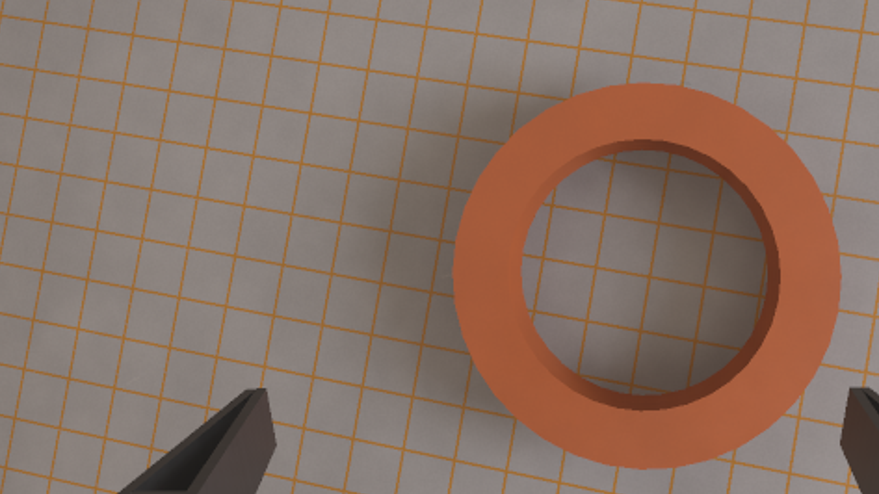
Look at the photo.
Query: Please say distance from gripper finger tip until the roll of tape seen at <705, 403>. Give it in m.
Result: 0.103 m from the fingertips.
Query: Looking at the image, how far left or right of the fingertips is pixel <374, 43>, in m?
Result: That's 0.060 m to the left.
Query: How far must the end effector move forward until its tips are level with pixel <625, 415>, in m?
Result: 0.078 m in the pointing direction.
